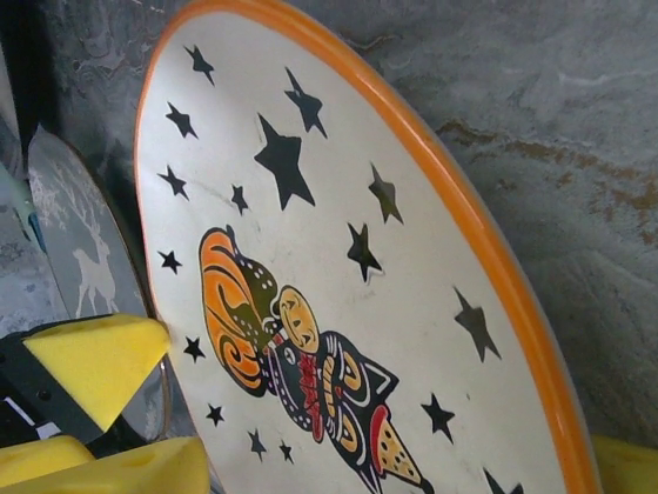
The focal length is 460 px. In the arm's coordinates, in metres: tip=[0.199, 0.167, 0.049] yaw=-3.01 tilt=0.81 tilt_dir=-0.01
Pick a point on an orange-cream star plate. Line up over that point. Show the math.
Orange-cream star plate: pixel (367, 359)
Where the gripper would land: (443, 414)
Error right in the image ≈ -0.027 m
Error up in the image ≈ 0.004 m
Image right, in the arm's axes = (cos(yaw), sin(yaw)) = (cos(-3.01), sin(-3.01)) = (-0.991, -0.131)
Image up, in the arm's axes = (-sin(yaw), cos(yaw)) = (0.131, -0.991)
Move = error right × image right + error up × image up = -0.027 × (-0.991, -0.131) + 0.004 × (0.131, -0.991) = (0.027, 0.000) m
New position = tip + move = (0.199, 0.167) + (0.027, 0.000) = (0.226, 0.167) m
Length of the move = √(0.027² + 0.000²) = 0.027 m
Lined up before moving (within 0.02 m)? 0.027 ≥ 0.02, so no
